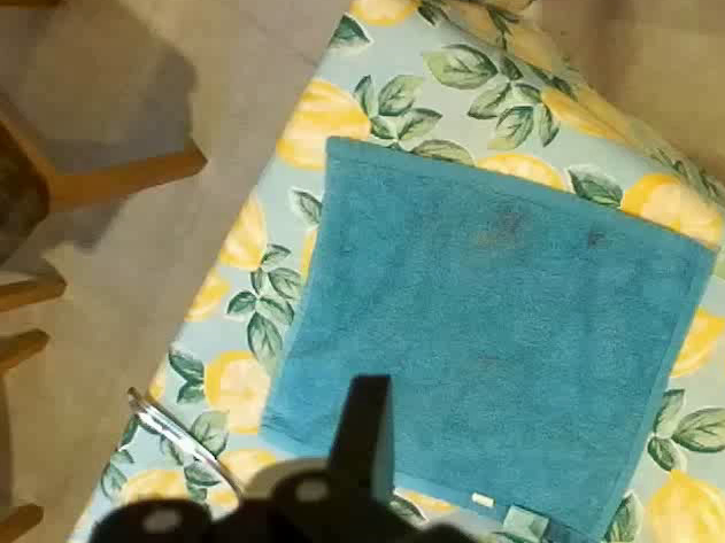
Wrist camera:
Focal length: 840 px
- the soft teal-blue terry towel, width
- About 29.9cm
